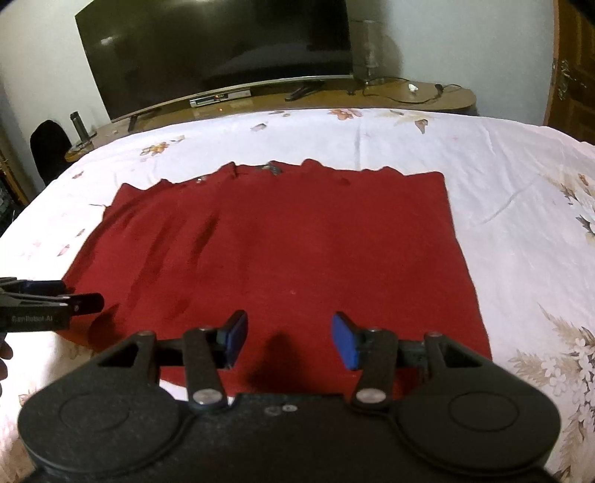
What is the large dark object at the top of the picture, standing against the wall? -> It is a flat-screen television.
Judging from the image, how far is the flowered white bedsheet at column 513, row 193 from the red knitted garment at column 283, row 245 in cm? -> The flowered white bedsheet at column 513, row 193 and the red knitted garment at column 283, row 245 sit about 31.1 cm from each other.
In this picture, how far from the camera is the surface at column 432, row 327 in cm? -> The range from the camera to the surface at column 432, row 327 is 17.2 cm.
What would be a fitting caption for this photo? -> Robot gripper facing red fabric on a bed
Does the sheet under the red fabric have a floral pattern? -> Yes, it does.
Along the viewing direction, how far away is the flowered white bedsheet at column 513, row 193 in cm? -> The image puts the flowered white bedsheet at column 513, row 193 at a depth of 27.2 cm.
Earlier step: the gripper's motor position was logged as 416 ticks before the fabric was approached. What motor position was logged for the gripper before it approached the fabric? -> The logged motor position was 416 ticks.
